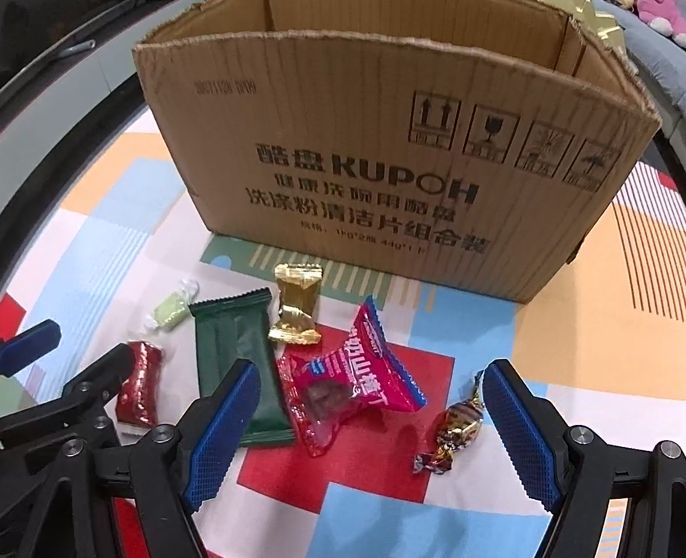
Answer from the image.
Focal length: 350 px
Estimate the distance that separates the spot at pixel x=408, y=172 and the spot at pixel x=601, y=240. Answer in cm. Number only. 20.7
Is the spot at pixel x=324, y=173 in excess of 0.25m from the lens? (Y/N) N
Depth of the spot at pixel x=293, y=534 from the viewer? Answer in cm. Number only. 14.4
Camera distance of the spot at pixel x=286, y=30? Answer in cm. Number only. 22.3
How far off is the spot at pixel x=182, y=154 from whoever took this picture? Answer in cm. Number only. 17.3
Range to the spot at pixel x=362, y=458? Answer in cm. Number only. 16.5
